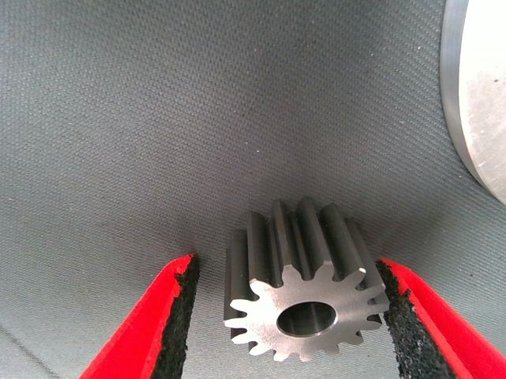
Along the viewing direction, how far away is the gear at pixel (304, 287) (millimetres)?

71 millimetres.

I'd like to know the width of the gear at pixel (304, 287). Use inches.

1.6 inches.

